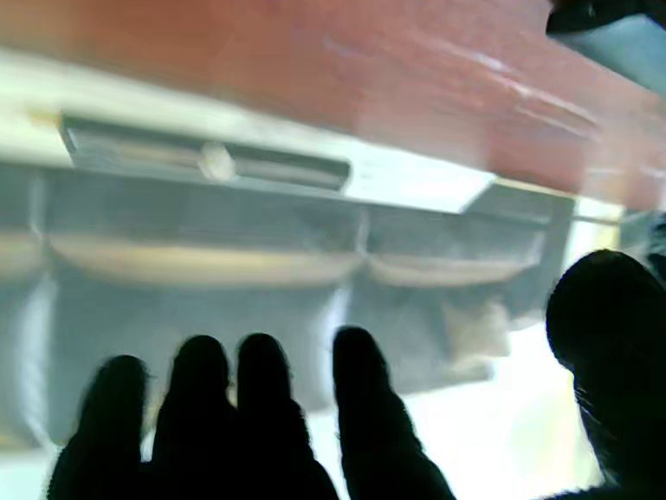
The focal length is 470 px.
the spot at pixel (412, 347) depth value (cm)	86
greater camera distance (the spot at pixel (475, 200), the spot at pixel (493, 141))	spot at pixel (475, 200)
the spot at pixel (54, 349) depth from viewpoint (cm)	49
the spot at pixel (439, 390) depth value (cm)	95
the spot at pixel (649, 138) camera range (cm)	40
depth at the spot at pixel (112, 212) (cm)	50
